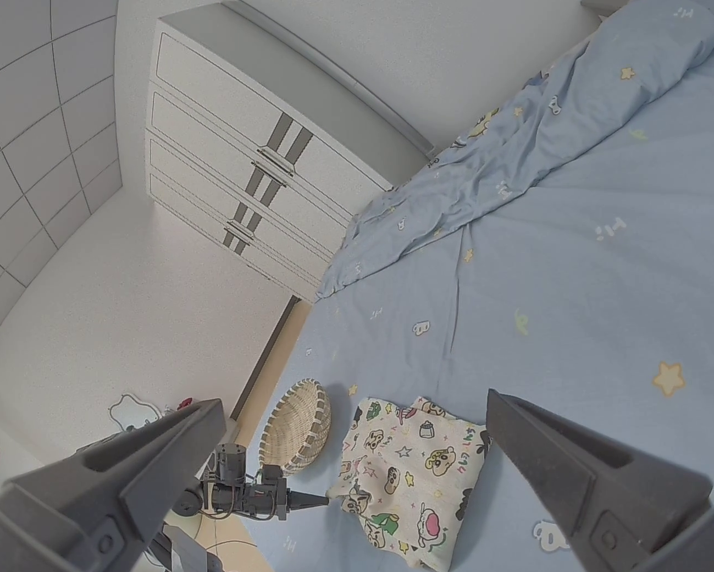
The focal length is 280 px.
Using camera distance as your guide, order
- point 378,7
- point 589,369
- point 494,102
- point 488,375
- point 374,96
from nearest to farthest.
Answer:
point 589,369
point 488,375
point 378,7
point 494,102
point 374,96

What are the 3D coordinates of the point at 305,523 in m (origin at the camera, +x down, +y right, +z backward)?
(0.521, -0.108, -0.516)

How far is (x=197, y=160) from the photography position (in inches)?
62.76

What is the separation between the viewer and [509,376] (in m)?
0.38

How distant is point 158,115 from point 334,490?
2057mm

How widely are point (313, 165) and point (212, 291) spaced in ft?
9.02

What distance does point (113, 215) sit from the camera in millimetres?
2935

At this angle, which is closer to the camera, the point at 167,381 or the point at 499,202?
the point at 499,202

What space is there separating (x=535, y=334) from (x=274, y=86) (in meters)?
1.43

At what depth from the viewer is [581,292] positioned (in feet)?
1.14

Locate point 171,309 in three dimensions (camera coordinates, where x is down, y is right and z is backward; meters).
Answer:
(0.322, -2.298, -3.135)

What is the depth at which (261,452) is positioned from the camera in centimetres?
71.5

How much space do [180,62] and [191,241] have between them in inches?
111.05

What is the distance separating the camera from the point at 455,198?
0.72 m

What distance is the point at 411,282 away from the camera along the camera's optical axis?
773mm

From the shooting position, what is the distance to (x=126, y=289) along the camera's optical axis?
288.0 centimetres

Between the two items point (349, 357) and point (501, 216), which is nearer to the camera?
point (501, 216)

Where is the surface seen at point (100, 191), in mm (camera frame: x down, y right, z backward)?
(-1130, -3212, -2652)

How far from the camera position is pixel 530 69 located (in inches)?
41.75

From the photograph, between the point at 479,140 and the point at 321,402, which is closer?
the point at 321,402

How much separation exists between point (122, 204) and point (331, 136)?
355.3 cm

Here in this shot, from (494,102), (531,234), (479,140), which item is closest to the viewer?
(531,234)

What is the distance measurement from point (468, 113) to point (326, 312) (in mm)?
1333
